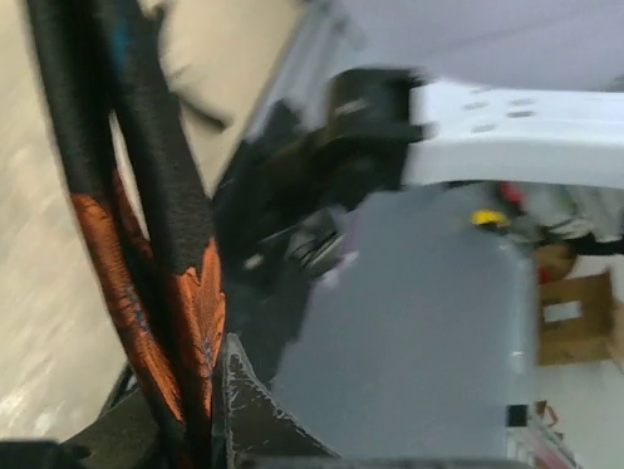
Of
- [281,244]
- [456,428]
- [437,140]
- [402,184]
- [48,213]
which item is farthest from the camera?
[456,428]

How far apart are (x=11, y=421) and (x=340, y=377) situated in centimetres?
29.7

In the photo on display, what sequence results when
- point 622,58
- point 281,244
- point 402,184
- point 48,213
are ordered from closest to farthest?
point 48,213 < point 402,184 < point 281,244 < point 622,58

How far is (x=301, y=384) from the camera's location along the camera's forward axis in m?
0.46

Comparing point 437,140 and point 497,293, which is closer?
point 437,140

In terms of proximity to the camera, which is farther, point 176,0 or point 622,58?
point 622,58

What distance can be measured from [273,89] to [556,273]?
2595mm

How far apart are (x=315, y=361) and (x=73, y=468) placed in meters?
0.45

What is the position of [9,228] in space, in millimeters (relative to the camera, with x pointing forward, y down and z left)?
(300, -4, 180)

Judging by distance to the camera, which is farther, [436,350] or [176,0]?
[436,350]

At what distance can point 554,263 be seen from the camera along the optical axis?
2.81 m

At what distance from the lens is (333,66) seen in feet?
2.13

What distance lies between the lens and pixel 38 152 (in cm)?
32.8

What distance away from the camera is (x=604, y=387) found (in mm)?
2472

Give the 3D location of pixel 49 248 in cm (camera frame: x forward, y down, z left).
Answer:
(31.7, 0.8, 16.3)

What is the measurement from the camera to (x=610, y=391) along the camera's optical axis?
244.5 centimetres

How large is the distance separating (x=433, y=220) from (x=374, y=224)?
148 mm

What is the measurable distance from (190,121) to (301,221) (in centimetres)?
12.9

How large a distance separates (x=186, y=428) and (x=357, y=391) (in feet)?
1.50

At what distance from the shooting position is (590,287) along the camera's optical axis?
2487 mm

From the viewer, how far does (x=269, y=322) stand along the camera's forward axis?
0.44 m

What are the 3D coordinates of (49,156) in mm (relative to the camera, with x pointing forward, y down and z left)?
(334, -51, 171)

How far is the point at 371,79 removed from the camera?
0.39m
